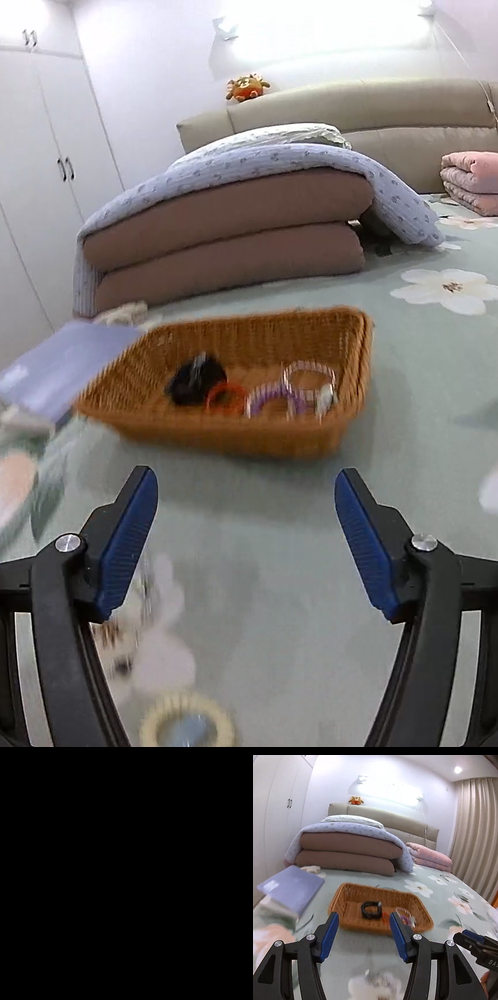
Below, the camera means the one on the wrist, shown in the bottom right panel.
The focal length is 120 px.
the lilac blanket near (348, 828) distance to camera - 59.3 cm.
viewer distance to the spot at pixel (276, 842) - 96.1 cm.
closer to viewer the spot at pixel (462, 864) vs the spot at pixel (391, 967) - The spot at pixel (391, 967).
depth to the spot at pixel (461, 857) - 169.1 cm.
